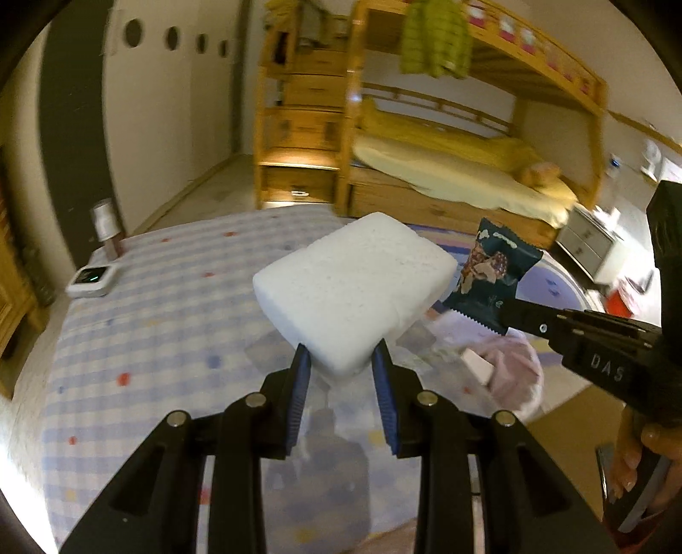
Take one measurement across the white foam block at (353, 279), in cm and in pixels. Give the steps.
True size ≈ 6.7 cm
Edge pixels: (319, 238), (400, 336)
Apparent size = √((400 - 319)² + (336 - 238)²) = 127 px
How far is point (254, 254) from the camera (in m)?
0.331
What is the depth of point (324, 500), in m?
0.132
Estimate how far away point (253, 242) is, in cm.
35.5
